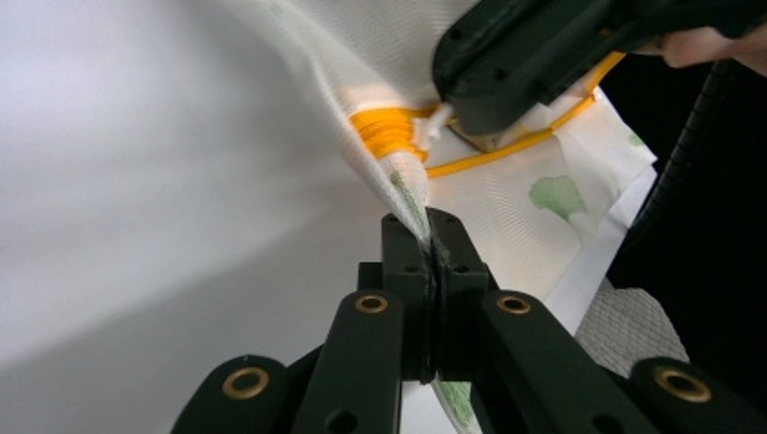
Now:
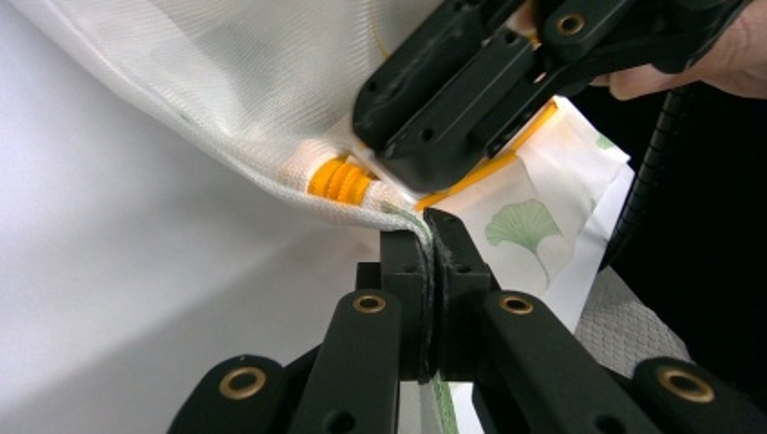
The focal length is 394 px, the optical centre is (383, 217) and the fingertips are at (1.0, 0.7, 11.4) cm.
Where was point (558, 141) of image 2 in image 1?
[592, 131]
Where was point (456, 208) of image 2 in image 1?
[500, 172]
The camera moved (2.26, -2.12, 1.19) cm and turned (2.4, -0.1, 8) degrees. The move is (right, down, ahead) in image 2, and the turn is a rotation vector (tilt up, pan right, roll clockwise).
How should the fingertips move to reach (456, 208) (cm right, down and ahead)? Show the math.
Same point in image 1: (500, 172)
Lens distortion: small
Without the rotation = (500, 172) rotated by (-2.4, 0.1, -8) degrees = (494, 173)
Shift in x = 494 - 456 = 38 px
Pixels from centre = 494 - 383 = 111 px
Depth = (focal length × move right - pixels from centre × move ahead) / shift = (394 × 2.26 - 111 × 1.19) / 38 = (890.44 - 132.09) / 38 = 758.35 / 38 = 20.0 cm
Right of the camera = (x - centre x) × depth / focal length = (456 - 383) × 20.0 / 394 = 3.7 cm
Down from the camera = (y - centre y) × depth / focal length = (208 - 217) × 20.0 / 394 = -0.5 cm
From the fingertips = (right, down, depth) - fingertips = (3.7, -0.5, 20.0) - (1.0, 0.7, 11.4) = (2.7, -1.2, 8.6) cm
Between the fingers? no
